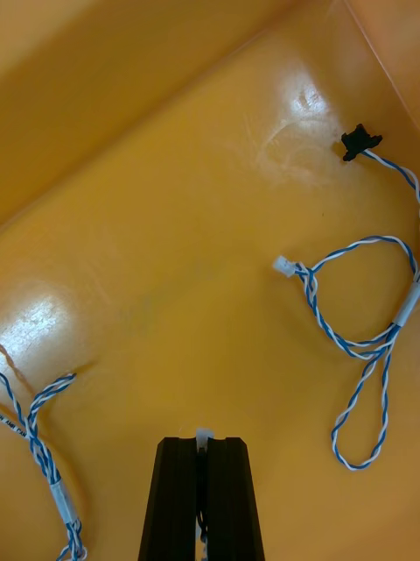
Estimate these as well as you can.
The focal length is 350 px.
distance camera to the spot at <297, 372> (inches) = 6.1
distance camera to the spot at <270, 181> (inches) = 5.7
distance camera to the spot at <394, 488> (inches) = 6.5
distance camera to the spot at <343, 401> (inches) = 6.2
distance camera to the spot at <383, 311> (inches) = 5.9
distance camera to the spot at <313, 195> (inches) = 5.7
